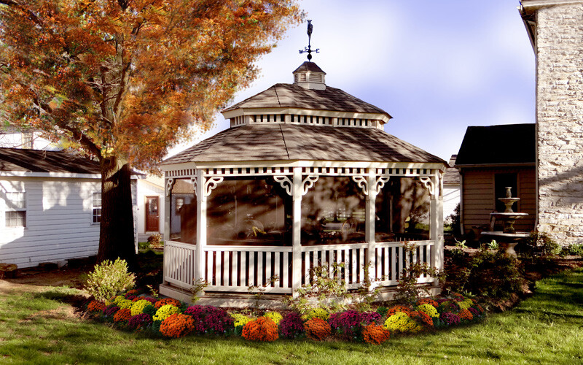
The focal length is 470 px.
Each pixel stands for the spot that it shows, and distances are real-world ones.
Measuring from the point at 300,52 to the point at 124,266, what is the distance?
8.20 metres

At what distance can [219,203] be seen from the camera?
15180mm

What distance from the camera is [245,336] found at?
797cm

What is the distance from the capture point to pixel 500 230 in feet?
61.0

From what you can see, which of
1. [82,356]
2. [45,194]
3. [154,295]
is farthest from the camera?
[45,194]

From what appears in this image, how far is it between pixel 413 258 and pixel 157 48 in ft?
34.5

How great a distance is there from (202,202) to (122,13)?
7506 millimetres

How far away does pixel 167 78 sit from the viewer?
52.9ft

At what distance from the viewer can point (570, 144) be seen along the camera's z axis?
14.2 metres

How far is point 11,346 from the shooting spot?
24.8 ft

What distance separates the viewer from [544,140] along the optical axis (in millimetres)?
14406

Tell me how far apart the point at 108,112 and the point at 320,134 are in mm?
7642

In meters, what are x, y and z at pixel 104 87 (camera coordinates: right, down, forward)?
(-6.02, -3.04, 15.22)

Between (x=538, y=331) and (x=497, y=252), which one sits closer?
(x=538, y=331)

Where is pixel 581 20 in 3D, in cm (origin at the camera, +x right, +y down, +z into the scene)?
(886, -495, 1442)

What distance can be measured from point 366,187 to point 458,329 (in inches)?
137

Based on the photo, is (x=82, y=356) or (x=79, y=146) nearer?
(x=82, y=356)

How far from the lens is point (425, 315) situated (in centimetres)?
854

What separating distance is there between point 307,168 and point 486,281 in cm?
476

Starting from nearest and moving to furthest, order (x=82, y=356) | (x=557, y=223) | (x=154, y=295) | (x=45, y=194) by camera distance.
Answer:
(x=82, y=356) → (x=154, y=295) → (x=557, y=223) → (x=45, y=194)

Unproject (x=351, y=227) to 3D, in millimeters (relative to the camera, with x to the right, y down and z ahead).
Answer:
(1989, 1483, 15641)

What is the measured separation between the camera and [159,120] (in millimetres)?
15531
